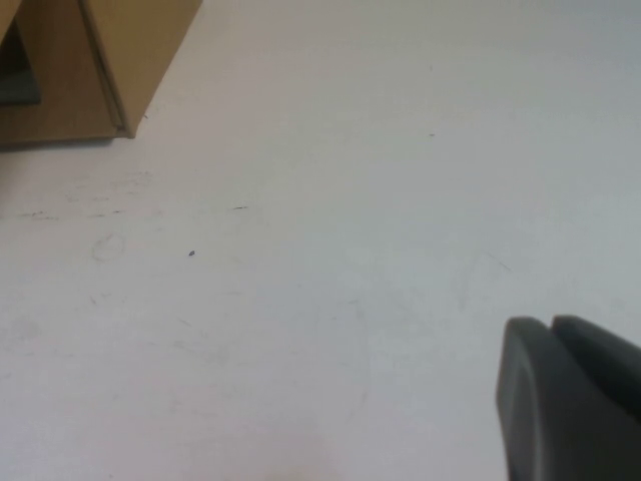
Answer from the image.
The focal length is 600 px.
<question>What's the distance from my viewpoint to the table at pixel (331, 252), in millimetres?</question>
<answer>I'd estimate 325mm.</answer>
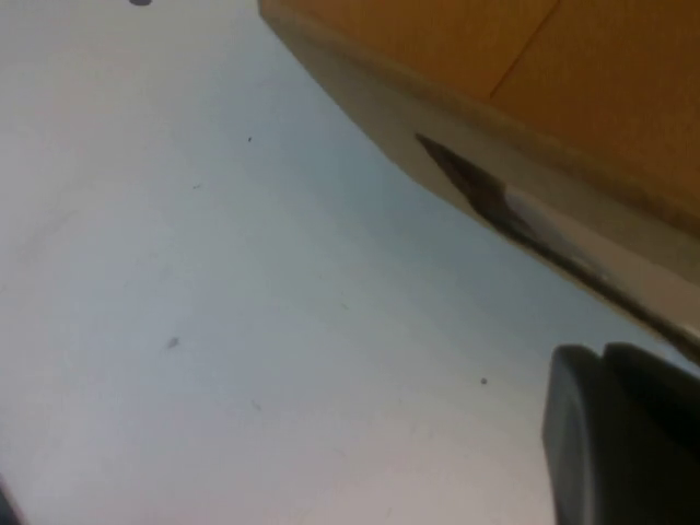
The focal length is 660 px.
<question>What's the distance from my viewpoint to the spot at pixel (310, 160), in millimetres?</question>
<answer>I'd estimate 459mm.</answer>
